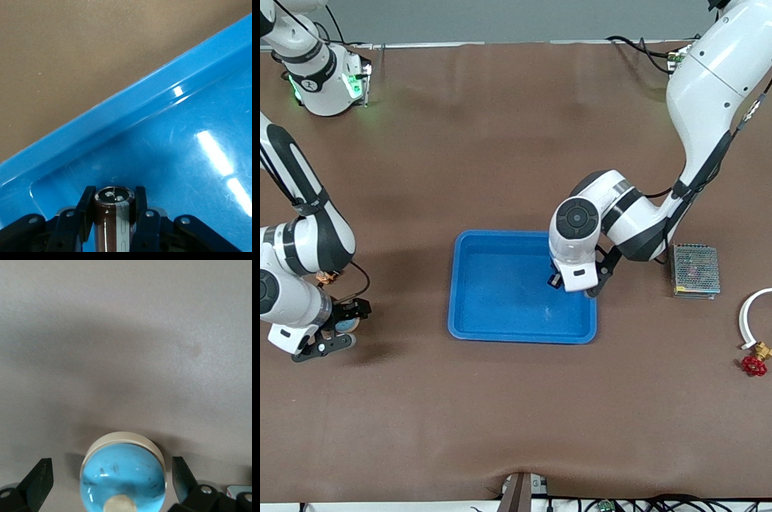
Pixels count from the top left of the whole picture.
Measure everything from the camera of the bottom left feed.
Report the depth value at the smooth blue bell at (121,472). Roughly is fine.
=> Roughly 12 cm from the viewpoint.
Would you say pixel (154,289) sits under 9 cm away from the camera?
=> no
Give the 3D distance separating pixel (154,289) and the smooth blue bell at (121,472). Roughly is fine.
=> Roughly 12 cm in a straight line.
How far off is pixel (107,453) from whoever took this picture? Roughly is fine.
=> About 13 cm.
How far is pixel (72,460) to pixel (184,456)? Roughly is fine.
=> Straight line: 9 cm.
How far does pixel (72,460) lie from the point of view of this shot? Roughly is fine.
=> The depth is 16 cm.
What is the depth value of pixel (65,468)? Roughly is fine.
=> Maybe 16 cm.
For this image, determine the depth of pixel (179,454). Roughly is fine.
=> The depth is 15 cm.
